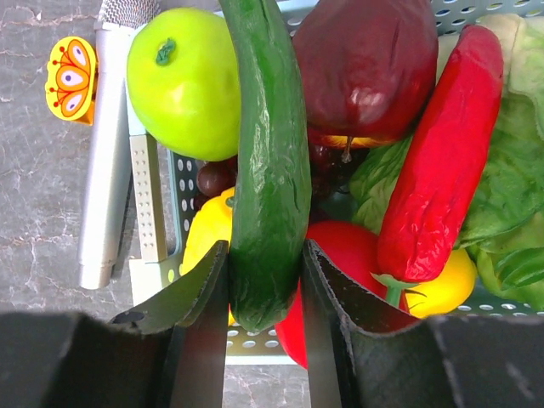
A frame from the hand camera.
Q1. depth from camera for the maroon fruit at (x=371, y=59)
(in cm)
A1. 15.5 centimetres.

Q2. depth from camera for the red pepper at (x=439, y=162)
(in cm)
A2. 14.9 centimetres.

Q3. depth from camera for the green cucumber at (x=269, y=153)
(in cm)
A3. 11.9 centimetres.

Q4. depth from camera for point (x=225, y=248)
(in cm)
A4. 12.9 centimetres.

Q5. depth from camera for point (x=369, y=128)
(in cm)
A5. 16.6 centimetres.

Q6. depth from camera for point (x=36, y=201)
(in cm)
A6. 32.7 centimetres.

